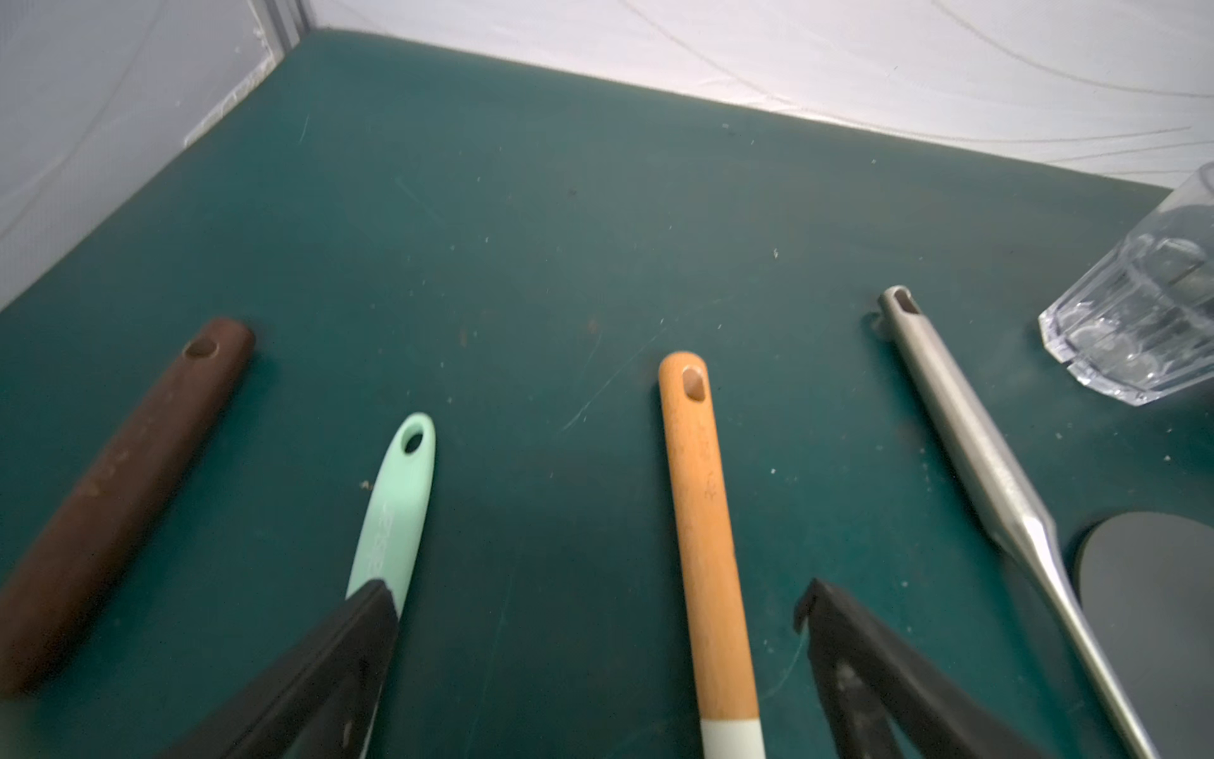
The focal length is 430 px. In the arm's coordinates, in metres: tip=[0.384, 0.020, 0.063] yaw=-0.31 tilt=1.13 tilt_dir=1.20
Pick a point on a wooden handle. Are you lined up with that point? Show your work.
Wooden handle: at (727, 697)
Spot straight below the gripper: (580, 639)
Gap right in the picture ~ 0.043 m
Gap up in the picture ~ -0.015 m
Picture right, in the arm's axes = (cos(yaw), sin(yaw)) = (cos(-0.31), sin(-0.31)) = (0.952, -0.305)
Picture up, in the arm's axes = (-sin(yaw), cos(yaw)) = (0.305, 0.952)
Move = gap right * picture right + gap up * picture up = 0.043 * (0.952, -0.305) + (-0.015) * (0.305, 0.952) = (0.036, -0.027) m
New position = tip + move = (0.384, 0.020) + (0.036, -0.027) = (0.420, -0.007) m
Distance to move = sqrt(0.036**2 + (-0.027)**2) = 0.045 m
Lined up (within 0.02 m)? 0.045 >= 0.02, so no
